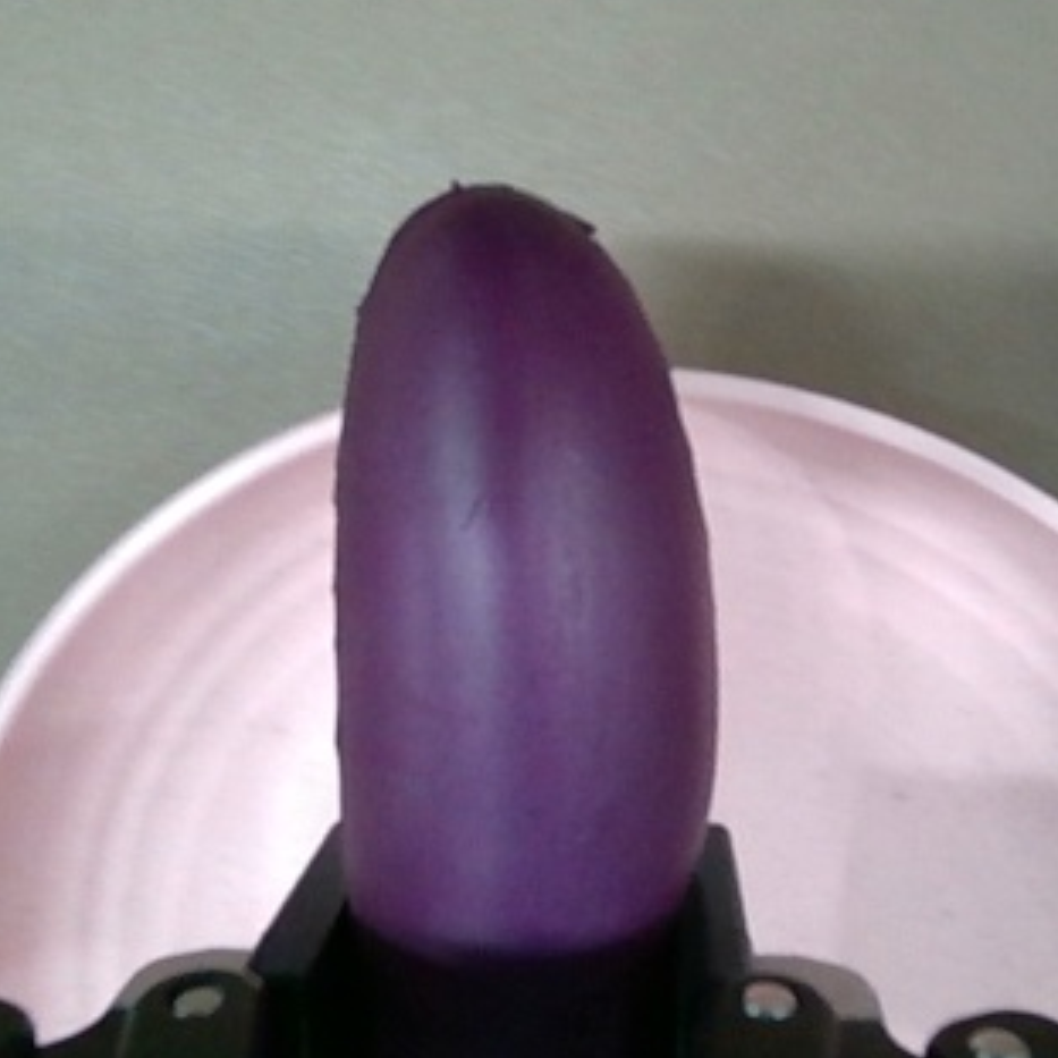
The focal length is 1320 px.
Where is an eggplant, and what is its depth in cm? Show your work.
Position in the image: (522, 539)
Endpoints: (337, 717), (711, 738)
Size in the image = √((711 − 337)² + (738 − 717)²) = 375 px
Physical size ≈ 3.4 cm
Distance from the camera = focal length × physical size / size in the image = 1320 × 3.4 / 375 = 12.0 cm
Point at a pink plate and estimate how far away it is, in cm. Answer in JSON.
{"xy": [1008, 787], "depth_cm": 17.9}
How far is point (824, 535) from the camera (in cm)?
17.4
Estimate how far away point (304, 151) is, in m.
0.190
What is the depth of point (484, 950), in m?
0.116
